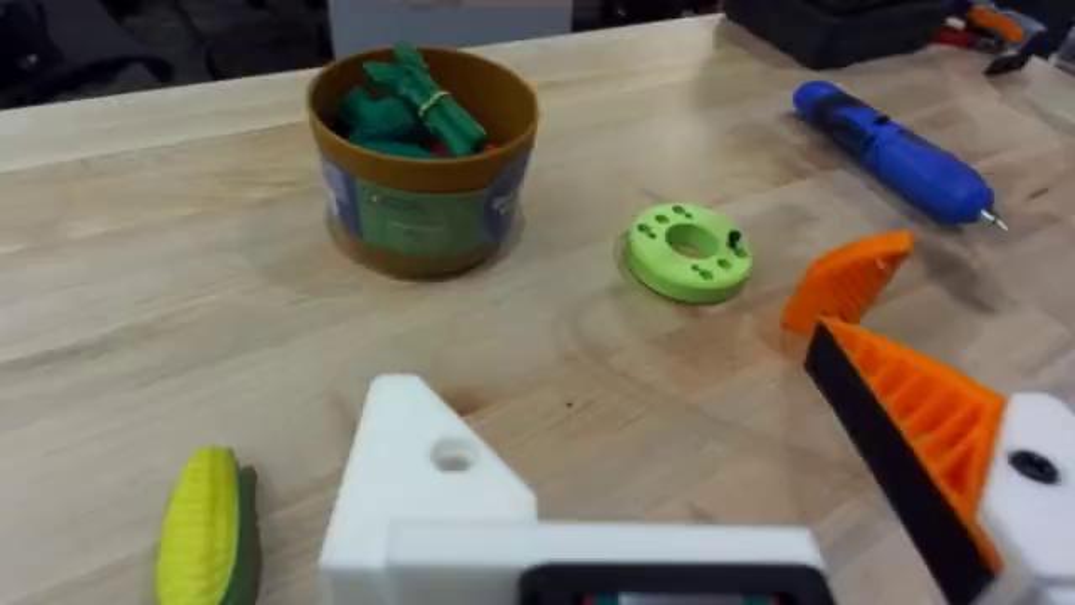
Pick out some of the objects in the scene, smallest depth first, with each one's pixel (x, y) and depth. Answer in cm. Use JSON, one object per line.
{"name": "yellow toy corn", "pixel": [209, 548], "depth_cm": 24.3}
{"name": "brown plastic pot", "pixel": [400, 215], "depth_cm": 35.6}
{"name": "green plastic ring", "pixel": [681, 252], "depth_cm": 44.7}
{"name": "blue electric screwdriver", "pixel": [949, 190], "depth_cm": 49.3}

